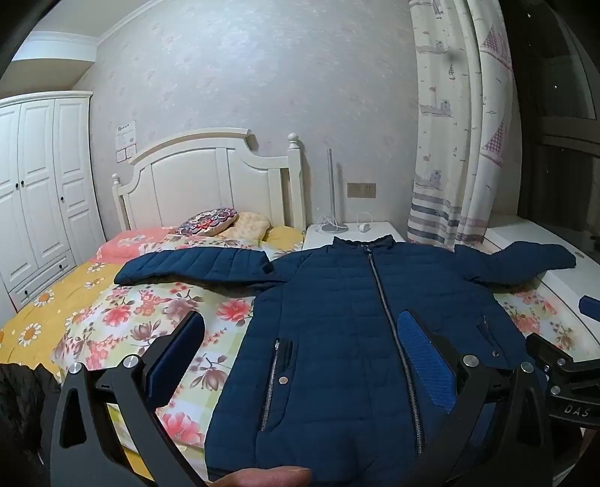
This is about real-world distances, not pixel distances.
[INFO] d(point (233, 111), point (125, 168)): 1.06 m
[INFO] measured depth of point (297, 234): 1.32 m
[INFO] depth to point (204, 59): 1.06 m
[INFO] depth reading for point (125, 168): 1.41 m
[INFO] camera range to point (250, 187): 1.37 m
